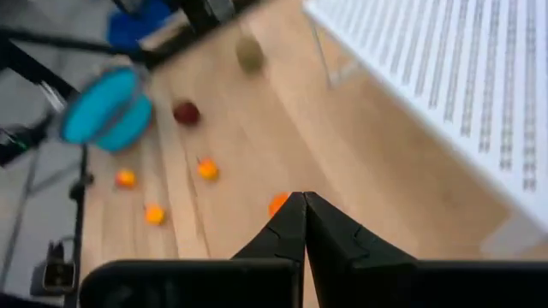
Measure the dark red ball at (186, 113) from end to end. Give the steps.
Real span: about 4.2 cm
Edges: (176, 120), (197, 107)
Span in the image = sqrt((197 - 176)^2 + (120 - 107)^2) = 25 px
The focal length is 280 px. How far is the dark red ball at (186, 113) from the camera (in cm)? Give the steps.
Depth = focal length * real span / span in the image = 280 * 4.2 / 25 = 47.0 cm
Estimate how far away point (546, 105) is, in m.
0.18
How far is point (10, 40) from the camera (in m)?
0.54
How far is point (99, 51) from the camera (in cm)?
60.1
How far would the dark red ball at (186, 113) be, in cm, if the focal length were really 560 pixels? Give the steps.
Depth = focal length * real span / span in the image = 560 * 4.2 / 25 = 94.1 cm
